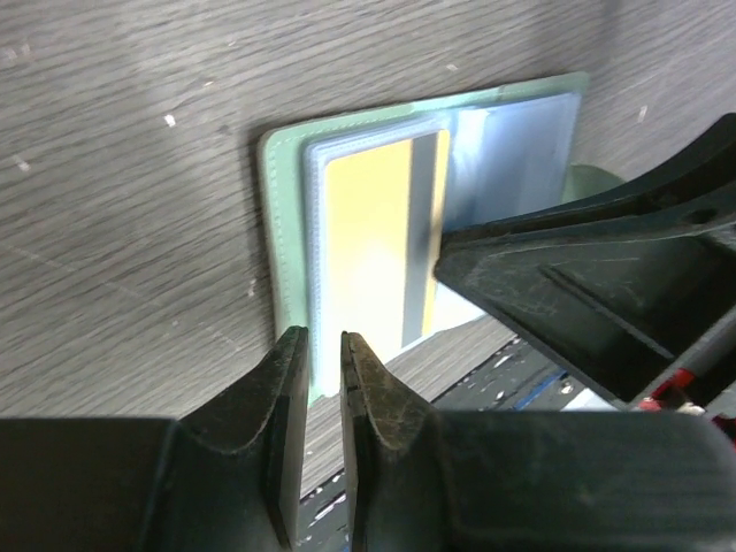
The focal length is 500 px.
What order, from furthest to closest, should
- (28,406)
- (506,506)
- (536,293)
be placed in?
1. (536,293)
2. (28,406)
3. (506,506)

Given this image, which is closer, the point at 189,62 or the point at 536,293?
the point at 189,62

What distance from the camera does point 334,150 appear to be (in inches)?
5.68

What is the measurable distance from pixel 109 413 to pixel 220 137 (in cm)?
8.7

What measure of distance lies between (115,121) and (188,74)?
0.069ft

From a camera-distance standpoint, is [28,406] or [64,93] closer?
[64,93]

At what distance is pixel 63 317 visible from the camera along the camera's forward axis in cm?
12.1

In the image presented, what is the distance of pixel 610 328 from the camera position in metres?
0.175

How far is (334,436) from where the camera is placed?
21.7cm

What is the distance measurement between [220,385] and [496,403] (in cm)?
19.2

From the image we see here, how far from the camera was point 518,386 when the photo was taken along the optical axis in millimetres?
314

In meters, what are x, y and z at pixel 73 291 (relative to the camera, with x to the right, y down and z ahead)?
(-0.075, 0.004, 0.121)

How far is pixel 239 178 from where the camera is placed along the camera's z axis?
0.138 meters

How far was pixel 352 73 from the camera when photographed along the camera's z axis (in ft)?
0.487

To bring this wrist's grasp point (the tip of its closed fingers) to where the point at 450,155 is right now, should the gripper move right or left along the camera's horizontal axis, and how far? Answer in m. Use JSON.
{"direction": "right", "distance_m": 0.043}

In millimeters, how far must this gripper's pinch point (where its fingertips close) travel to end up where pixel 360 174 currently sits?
52

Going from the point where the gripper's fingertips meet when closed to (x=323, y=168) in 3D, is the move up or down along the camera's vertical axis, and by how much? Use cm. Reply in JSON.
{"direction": "up", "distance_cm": 5.0}

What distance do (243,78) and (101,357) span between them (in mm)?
85

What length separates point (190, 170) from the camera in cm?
12.8

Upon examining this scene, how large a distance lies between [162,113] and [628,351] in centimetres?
16.4

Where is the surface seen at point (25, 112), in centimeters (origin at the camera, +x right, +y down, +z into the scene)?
(-7.3, -3.5, 10.0)

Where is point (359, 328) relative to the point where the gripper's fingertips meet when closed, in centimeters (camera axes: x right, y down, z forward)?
(1.1, 0.0, 3.5)

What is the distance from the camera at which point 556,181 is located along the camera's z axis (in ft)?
0.736

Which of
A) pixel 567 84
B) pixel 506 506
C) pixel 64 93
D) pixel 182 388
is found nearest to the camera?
pixel 506 506

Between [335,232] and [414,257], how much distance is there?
4.0 centimetres

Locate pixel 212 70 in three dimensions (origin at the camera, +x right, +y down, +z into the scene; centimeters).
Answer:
(-3.9, -5.1, 12.2)

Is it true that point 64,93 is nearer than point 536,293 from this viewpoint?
Yes
